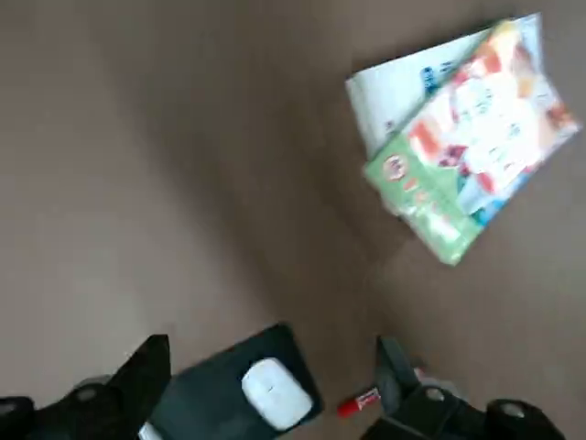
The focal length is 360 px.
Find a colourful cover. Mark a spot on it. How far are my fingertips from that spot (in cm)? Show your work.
Where the fingertips would meet: at (275, 340), depth ≈ 15.6 cm
Colourful cover: at (450, 169), depth ≈ 43.1 cm
Forward = object depth - fingertip depth = 43.1 - 15.6 = 27.5 cm
Right of the fingertips ≈ 19.8 cm
Down from the fingertips ≈ -11.9 cm
Distance = √(forward² + right² + down²) = √(27.5² + 19.8² + (-11.9)²) = 35.9 cm
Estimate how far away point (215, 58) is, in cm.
38.0
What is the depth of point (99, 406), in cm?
9.1
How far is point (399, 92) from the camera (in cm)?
40.0
